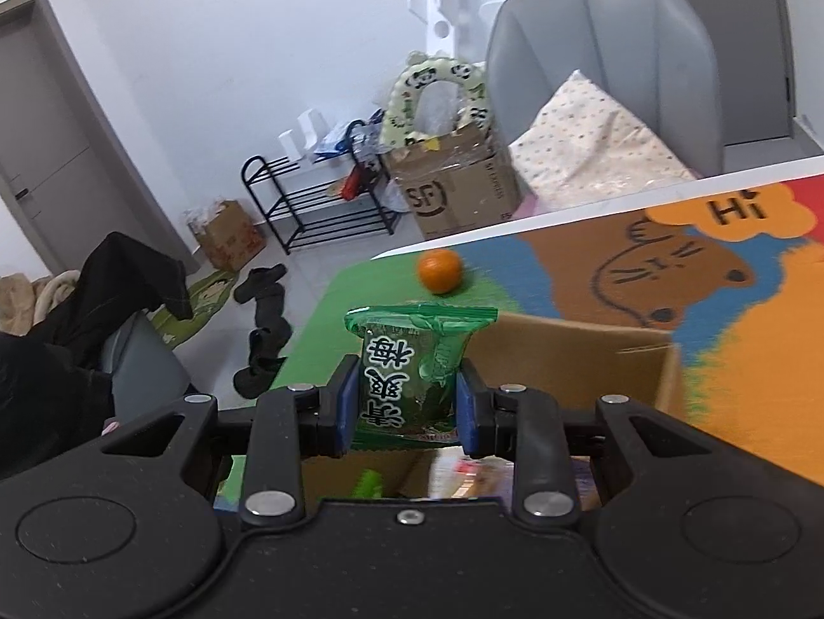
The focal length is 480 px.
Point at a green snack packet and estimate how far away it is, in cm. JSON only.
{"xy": [413, 346], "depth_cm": 13.3}
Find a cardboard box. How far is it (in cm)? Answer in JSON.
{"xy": [229, 240], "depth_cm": 241.9}
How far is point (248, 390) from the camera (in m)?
1.556
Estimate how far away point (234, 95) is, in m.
2.107
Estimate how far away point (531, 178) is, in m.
0.901
